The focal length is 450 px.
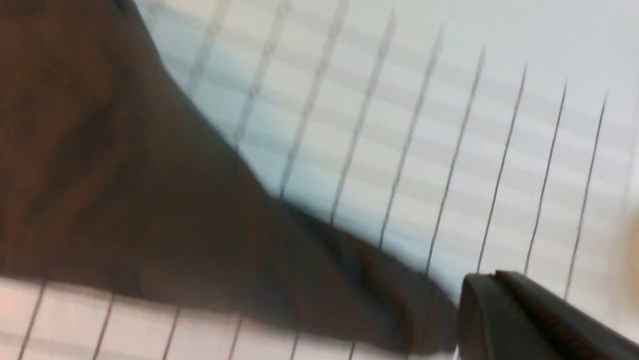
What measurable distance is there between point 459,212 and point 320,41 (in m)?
0.180

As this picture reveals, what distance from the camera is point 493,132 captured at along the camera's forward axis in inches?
15.27

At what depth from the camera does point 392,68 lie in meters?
0.375

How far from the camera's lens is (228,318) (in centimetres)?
31.3

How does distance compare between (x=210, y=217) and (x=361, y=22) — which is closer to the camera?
(x=210, y=217)

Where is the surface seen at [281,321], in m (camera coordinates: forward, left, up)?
(0.317, 0.033, -0.093)

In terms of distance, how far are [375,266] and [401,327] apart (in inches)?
1.87

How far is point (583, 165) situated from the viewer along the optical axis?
401 mm

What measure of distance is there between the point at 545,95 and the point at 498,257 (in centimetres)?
14.9

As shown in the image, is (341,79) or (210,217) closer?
(210,217)

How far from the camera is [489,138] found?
387 mm

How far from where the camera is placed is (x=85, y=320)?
295 millimetres

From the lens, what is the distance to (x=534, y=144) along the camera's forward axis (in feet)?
1.292

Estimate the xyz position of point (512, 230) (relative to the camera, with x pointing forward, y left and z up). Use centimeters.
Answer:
(38.3, -15.5, -3.6)

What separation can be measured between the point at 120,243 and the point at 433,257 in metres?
0.233

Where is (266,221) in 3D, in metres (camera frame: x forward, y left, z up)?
(0.317, 0.044, -0.023)

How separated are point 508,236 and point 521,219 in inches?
0.73

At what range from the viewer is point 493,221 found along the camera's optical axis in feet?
1.249

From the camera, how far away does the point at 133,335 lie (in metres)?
0.300

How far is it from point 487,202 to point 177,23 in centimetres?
28.5
